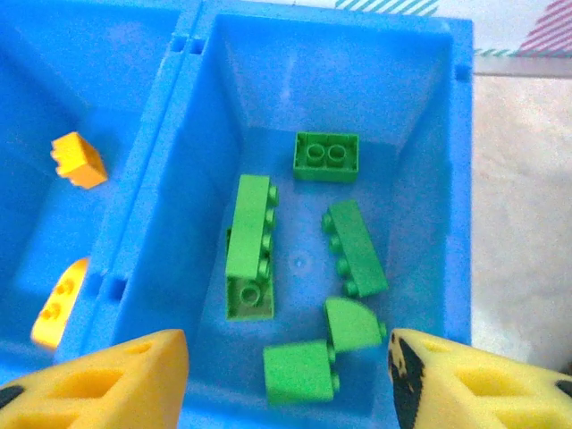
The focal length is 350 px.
Q: From the camera's spot, on which side of the green lego located at (324, 156) should I tell someone to look for the yellow brick located at (80, 164), right or left?
A: left
Q: From the wrist camera's view, which side of the yellow brick located at (80, 164) faces toward the gripper: right or left?
A: right
Q: If this image loads line by line from the bottom up, which of the green brick located at (298, 375) or the yellow brick located at (80, 164) appears on screen first?
A: the green brick
